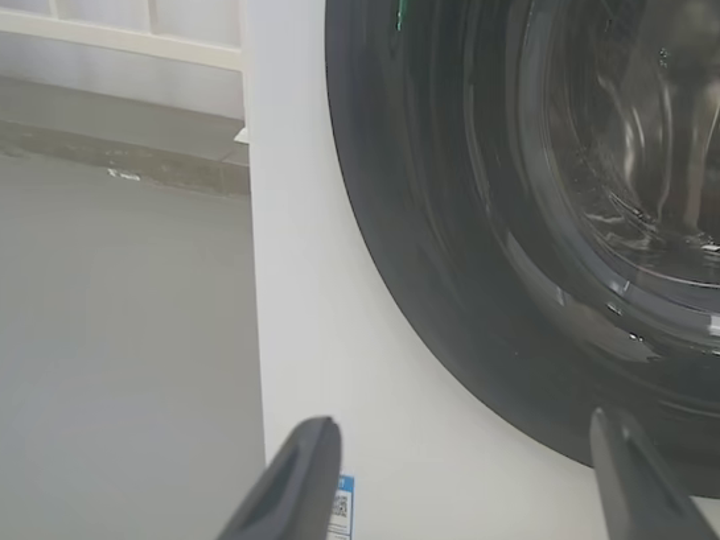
lens-to-point 719,316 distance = 0.378m
deeper object, point 396,470 vs point 79,271 = Point 79,271
estimated 3D distance, point 719,316 to point 140,7 = 1.201m
